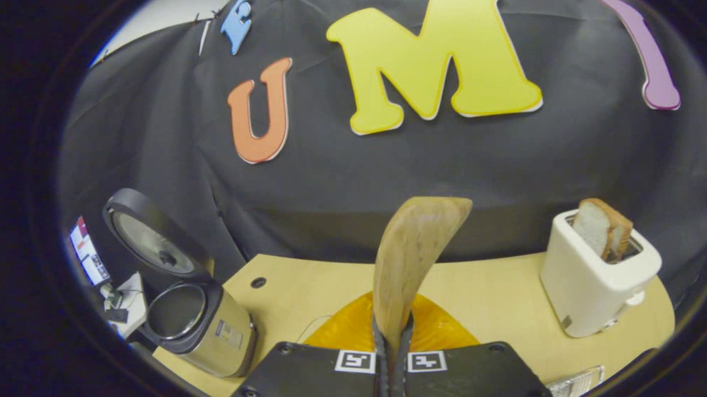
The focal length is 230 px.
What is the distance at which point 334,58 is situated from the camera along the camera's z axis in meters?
0.449

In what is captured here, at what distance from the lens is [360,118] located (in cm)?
47.2

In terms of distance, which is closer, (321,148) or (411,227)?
(411,227)

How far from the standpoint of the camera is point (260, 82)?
23.44 inches

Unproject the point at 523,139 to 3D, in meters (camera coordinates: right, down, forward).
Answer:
(0.290, -0.124, 0.317)

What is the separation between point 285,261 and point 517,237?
69.6 centimetres

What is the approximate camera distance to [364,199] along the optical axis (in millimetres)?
546

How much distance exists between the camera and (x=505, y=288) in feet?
1.184

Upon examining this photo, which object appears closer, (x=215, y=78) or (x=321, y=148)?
(x=321, y=148)

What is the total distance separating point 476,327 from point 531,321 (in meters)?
0.102

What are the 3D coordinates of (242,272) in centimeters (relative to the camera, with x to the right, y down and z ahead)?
(-41.2, 29.3, 73.7)

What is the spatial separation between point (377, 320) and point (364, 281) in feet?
1.573

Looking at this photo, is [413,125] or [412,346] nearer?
[412,346]

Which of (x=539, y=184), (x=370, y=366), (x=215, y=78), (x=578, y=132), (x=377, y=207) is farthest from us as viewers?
(x=215, y=78)

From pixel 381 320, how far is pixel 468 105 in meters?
0.402

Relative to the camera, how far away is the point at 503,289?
361 millimetres

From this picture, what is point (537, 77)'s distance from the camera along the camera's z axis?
0.827ft

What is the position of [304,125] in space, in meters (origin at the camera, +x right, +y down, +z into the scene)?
(-0.127, -0.208, 0.559)

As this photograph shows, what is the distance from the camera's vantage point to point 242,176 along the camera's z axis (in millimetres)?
776

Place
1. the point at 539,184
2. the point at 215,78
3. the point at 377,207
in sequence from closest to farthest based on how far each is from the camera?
the point at 539,184, the point at 377,207, the point at 215,78

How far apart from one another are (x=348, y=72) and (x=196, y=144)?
87.0 cm

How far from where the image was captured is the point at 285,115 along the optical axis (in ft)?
1.913

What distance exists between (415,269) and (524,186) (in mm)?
405
